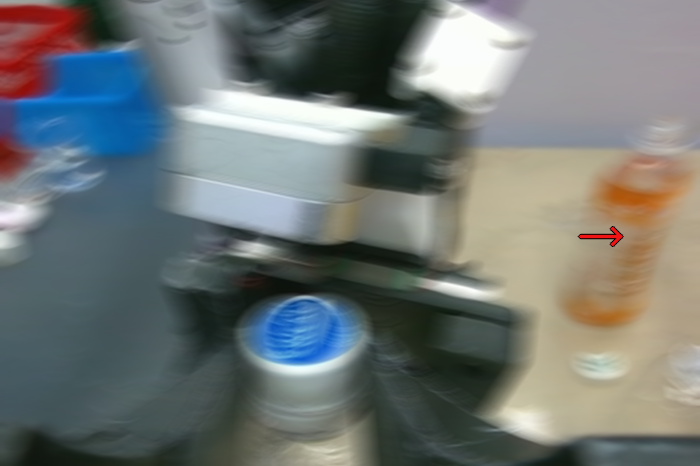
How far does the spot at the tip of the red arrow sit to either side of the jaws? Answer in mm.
right: 260
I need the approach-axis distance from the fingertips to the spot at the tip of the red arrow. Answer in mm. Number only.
216
